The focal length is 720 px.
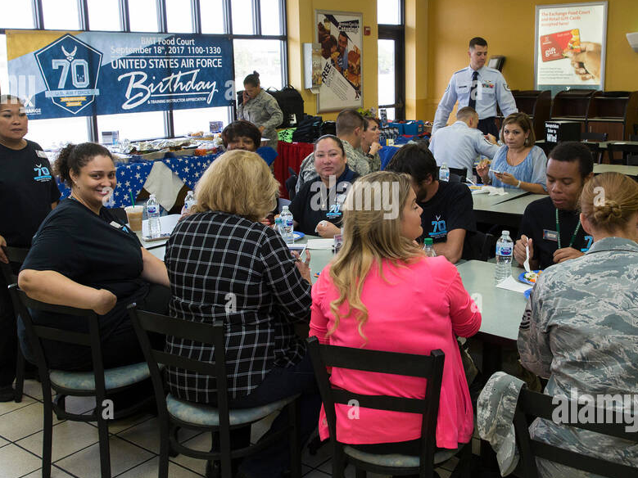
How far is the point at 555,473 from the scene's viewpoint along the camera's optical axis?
1.97m

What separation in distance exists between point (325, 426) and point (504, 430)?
730mm

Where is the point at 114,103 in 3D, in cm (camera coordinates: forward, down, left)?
(834, -156, 235)

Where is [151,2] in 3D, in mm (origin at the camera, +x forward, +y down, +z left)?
(8685, -2837, 1998)

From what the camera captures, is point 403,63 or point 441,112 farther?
point 403,63

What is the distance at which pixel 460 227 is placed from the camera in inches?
141

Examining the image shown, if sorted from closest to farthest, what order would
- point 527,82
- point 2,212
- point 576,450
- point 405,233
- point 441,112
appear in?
1. point 576,450
2. point 405,233
3. point 2,212
4. point 441,112
5. point 527,82

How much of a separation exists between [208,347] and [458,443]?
3.11 ft

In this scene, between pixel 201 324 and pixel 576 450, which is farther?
pixel 201 324

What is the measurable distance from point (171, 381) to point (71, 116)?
5.92m

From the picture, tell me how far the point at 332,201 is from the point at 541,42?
848 centimetres

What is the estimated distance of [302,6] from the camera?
1013 centimetres

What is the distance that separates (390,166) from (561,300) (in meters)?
1.75

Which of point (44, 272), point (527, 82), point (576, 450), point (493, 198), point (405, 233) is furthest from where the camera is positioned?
point (527, 82)

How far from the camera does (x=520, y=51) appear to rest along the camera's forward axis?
11.7 meters

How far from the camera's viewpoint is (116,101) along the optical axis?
8.35 meters

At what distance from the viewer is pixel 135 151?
7.73 m

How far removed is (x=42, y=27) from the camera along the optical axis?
7677 millimetres

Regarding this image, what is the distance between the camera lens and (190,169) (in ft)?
26.0

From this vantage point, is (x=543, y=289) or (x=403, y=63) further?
(x=403, y=63)

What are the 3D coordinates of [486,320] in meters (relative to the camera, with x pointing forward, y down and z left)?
(2.62, 0.30, -0.62)

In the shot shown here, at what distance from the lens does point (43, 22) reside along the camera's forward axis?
25.2 ft

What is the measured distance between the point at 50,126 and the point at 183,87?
176cm
